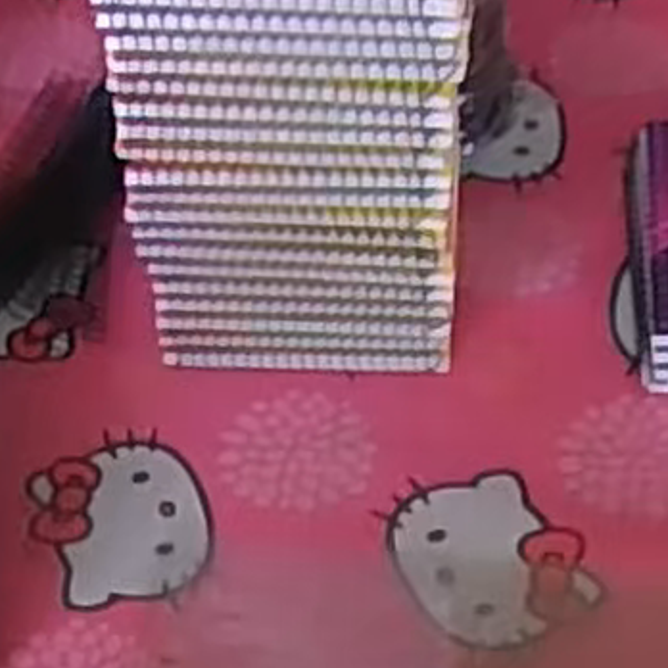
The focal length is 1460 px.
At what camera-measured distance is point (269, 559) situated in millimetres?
616

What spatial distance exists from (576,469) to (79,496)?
217 mm

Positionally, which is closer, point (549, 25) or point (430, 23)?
point (430, 23)

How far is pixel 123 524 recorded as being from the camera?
63.0 centimetres

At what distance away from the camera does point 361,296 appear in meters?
0.638

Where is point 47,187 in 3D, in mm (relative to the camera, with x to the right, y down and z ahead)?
(-148, -76, 752)

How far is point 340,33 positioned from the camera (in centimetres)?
52.8

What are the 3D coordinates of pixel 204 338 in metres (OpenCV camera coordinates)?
(-0.060, 0.002, 0.671)

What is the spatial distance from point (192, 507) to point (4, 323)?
14.4cm

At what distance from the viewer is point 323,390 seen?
670mm

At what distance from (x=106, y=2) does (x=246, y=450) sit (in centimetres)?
21.6

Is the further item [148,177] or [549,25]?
[549,25]

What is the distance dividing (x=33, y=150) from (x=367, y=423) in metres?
0.248

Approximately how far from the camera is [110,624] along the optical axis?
0.599 m

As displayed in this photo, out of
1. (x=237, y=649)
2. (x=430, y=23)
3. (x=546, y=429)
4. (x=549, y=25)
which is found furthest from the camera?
(x=549, y=25)

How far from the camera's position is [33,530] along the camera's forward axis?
0.628 meters

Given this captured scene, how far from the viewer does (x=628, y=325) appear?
68.2 cm

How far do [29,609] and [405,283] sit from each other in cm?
21.0

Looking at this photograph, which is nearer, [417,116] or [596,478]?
[417,116]

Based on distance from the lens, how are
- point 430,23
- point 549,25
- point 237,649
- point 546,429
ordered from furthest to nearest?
1. point 549,25
2. point 546,429
3. point 237,649
4. point 430,23

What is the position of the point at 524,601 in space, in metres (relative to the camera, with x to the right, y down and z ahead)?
(0.078, 0.110, 0.600)

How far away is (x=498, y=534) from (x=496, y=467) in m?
0.034

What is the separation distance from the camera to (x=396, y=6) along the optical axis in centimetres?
51.1
